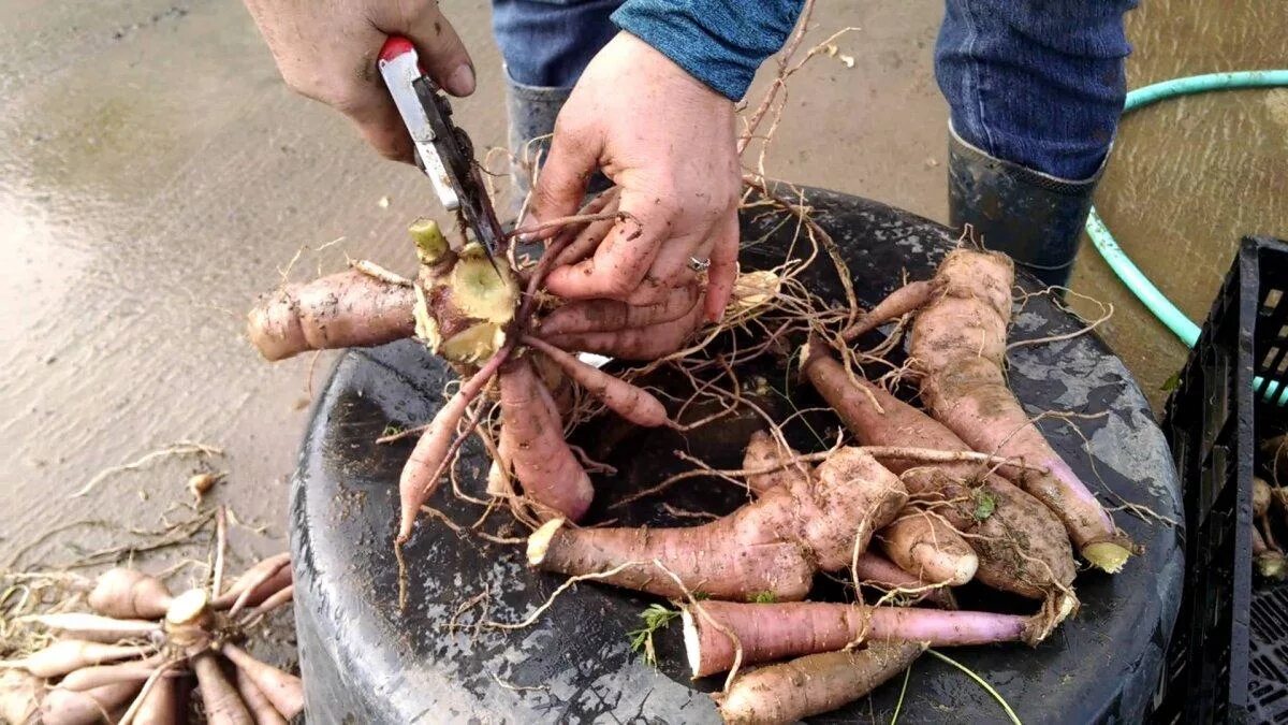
Between the rubber boot at (1018, 209) and the pruning shears, the greater distance from the camera belongs to the rubber boot.
